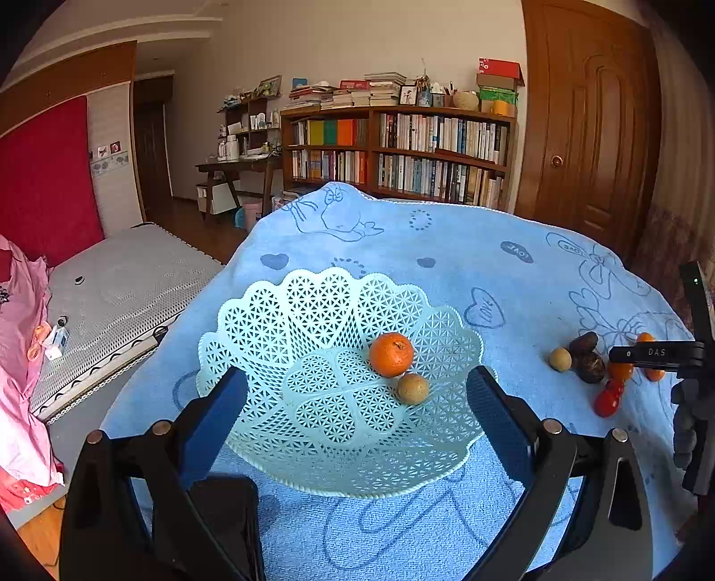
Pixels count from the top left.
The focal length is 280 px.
Input: What's the distance to point (528, 87) from the camera position? Answer in inches. A rough figure will do. Reply in plain English.
Output: I'd estimate 37 inches.
Input: Judge whether point (528, 437) lies more than 6 inches away from the camera.
Output: No
Input: How far away from the viewer does point (311, 365) sit? Answer in inches. A rough figure will do. Reply in plain English.
Output: 9 inches.
Input: Estimate depth: point (275, 498). Answer in inches. A rough figure will do. Reply in plain English.
Output: Roughly 5 inches from the viewpoint.
Input: In this picture, how far from the camera is point (373, 519)? Answer in inches. A rough figure will do. Reply in plain English.
Output: Estimated at 5 inches.
Input: Report the depth value at point (293, 422). Answer in inches. A rough figure will do. Reply in plain English.
Output: 7 inches from the camera.
